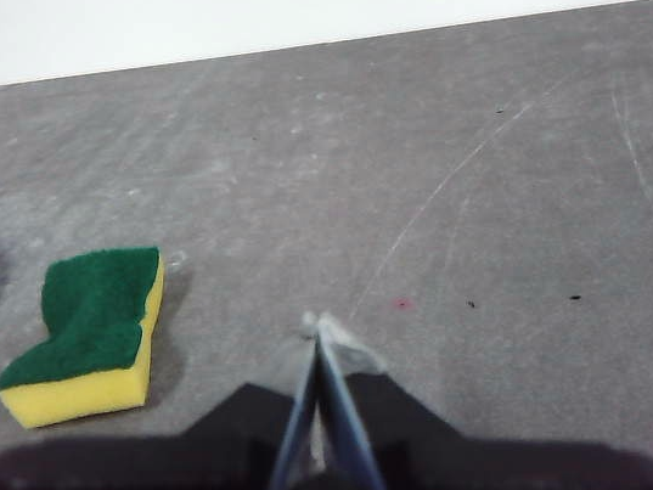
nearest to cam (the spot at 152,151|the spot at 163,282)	the spot at 163,282
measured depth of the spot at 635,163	15.5 in
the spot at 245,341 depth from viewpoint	12.1 in
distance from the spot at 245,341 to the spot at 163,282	3.4 in
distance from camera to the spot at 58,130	24.4 in
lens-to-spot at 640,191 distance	14.4 in
